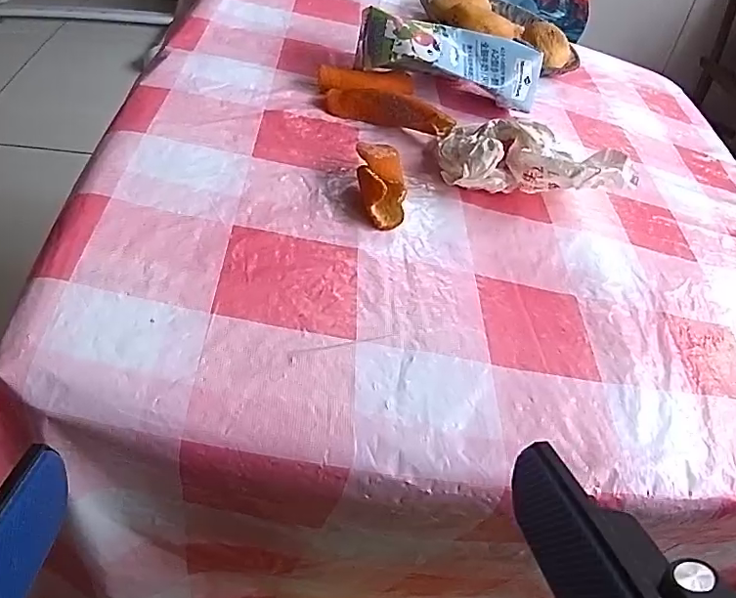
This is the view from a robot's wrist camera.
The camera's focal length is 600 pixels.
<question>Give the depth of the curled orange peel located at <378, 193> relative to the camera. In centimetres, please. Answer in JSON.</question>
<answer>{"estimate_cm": 27.6}</answer>
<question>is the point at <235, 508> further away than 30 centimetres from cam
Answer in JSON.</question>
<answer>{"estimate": false}</answer>
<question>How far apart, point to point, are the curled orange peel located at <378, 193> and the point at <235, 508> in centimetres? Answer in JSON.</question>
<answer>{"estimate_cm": 15.2}</answer>
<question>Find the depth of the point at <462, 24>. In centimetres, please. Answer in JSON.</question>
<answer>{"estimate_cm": 45.4}</answer>
